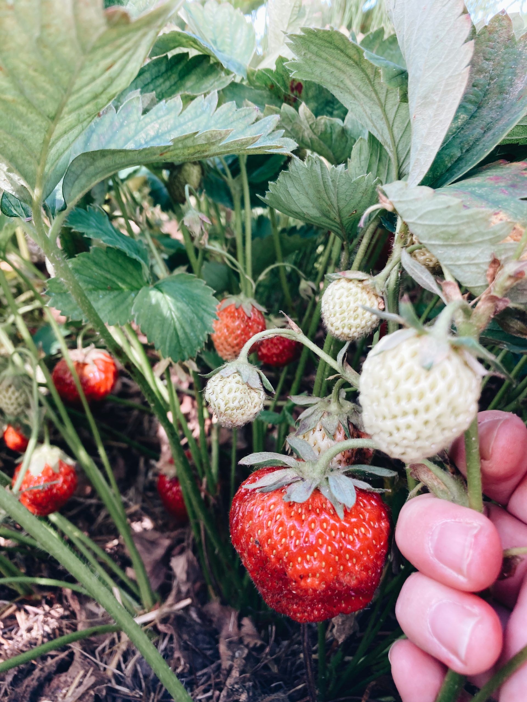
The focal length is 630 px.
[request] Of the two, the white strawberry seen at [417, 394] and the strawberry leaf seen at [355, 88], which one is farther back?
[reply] strawberry leaf
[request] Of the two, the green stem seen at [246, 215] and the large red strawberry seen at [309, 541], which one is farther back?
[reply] green stem
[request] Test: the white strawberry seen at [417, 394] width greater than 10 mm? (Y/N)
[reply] Y
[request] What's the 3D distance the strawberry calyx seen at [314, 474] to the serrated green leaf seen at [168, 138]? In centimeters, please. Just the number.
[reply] 9.7
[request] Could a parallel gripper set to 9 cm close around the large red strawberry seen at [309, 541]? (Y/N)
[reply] Y
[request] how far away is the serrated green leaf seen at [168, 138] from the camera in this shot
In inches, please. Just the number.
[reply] 6.5
